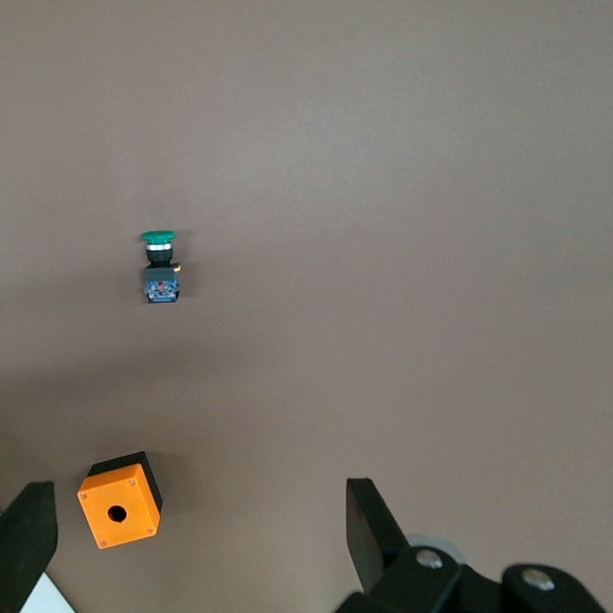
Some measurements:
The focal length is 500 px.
Input: How far left/right must the TCP travel to sit in line with the orange box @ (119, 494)? In inches, please. Count right as positive.
Output: -4.6
Input: Report the distance the orange box lies ahead of the fingertips along the gripper's heading. In inches, please.
Output: 15.1
Input: Along the hand's up/down axis, how far is the orange box from the gripper's pointing line? In inches, please. Count down as positive.
Output: 7.9
